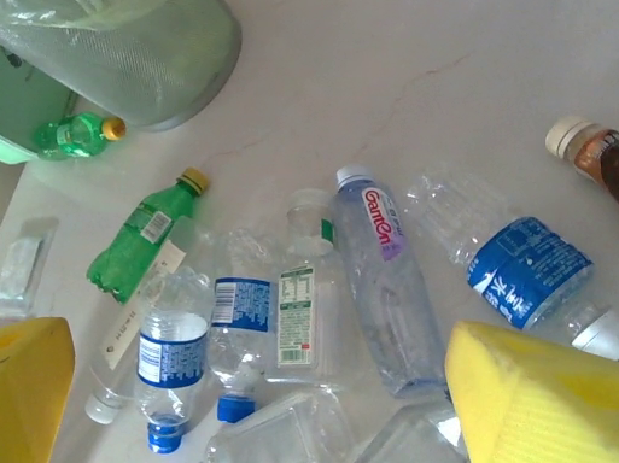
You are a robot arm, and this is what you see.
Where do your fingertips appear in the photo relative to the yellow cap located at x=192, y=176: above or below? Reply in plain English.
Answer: In the photo, the fingertips are below the yellow cap located at x=192, y=176.
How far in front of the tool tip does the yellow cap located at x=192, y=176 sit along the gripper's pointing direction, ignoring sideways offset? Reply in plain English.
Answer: About 40.1 centimetres.
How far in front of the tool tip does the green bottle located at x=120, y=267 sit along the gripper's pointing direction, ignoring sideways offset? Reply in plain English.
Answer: 31.4 centimetres more.
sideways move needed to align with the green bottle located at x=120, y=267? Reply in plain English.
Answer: Just about 13.9 centimetres to the left.
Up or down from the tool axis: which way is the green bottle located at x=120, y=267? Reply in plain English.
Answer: Move the gripper down.
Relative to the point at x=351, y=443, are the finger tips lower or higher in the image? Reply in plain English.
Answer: In the image, the finger tips appear higher than the point at x=351, y=443.
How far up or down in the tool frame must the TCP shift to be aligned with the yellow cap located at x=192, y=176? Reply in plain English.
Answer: Shift 16.8 centimetres down.
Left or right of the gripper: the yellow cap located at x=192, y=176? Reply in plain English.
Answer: I'm going with left.
